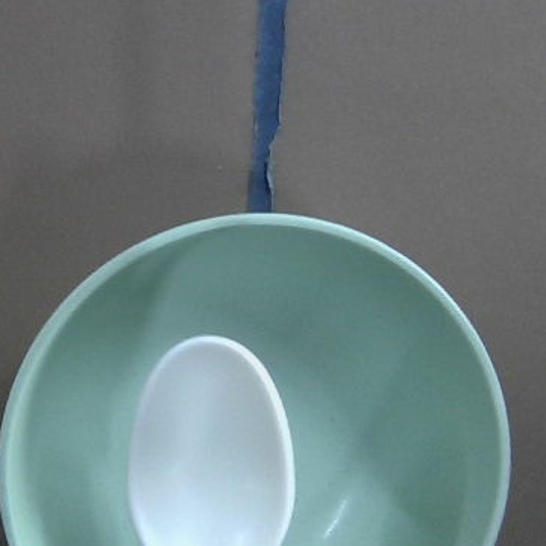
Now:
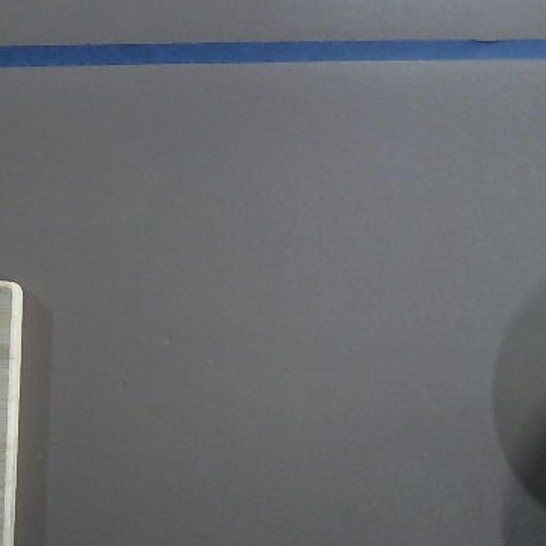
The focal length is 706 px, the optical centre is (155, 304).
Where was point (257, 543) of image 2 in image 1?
out of view
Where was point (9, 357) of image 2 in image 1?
out of view
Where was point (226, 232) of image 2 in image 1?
out of view
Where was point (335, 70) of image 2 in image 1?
out of view
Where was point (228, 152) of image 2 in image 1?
out of view
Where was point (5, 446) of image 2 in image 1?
out of view
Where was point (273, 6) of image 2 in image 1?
out of view
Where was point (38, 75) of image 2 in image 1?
out of view
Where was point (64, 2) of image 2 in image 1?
out of view
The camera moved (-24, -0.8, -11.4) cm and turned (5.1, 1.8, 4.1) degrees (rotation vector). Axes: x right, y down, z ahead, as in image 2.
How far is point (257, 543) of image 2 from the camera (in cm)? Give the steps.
Same point in image 1: out of view, so can't triangulate
Estimated depth ≈ 33.8 cm
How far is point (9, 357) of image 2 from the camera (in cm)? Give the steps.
Same point in image 1: out of view, so can't triangulate
Estimated depth ≈ 31.7 cm
